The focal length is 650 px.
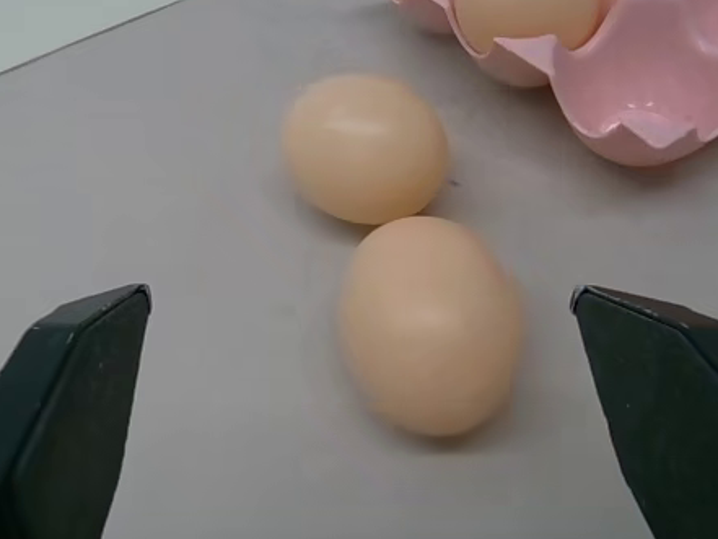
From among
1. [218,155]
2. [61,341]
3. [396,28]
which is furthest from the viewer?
[396,28]

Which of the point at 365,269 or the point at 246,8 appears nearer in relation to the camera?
the point at 365,269

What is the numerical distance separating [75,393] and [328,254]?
4.26 inches

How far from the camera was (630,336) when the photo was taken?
9.1 cm

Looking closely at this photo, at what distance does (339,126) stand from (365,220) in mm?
27

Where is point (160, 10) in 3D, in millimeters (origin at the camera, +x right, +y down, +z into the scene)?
(-84, -110, 266)

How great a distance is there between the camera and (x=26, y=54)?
25.4 centimetres

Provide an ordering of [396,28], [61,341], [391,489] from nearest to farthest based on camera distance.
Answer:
[61,341], [391,489], [396,28]

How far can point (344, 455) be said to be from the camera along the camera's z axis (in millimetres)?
135

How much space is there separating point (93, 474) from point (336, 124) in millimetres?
112

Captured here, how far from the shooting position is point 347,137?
16.4 cm

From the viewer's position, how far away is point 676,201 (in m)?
0.174

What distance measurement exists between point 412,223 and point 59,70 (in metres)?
0.179

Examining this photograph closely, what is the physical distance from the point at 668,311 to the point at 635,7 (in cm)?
13.1

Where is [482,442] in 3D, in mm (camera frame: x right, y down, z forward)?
(25, 36, 135)

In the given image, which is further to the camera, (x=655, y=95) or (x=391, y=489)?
(x=655, y=95)

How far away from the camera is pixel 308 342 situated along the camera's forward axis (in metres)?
0.156

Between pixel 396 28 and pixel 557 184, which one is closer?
pixel 557 184

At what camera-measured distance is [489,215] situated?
176 millimetres

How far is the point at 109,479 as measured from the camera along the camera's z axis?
80mm

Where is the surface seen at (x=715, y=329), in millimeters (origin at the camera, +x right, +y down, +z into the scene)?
(43, 7, 81)

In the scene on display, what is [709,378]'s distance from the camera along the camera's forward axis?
0.074 m

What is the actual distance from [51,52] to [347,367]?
0.197 meters
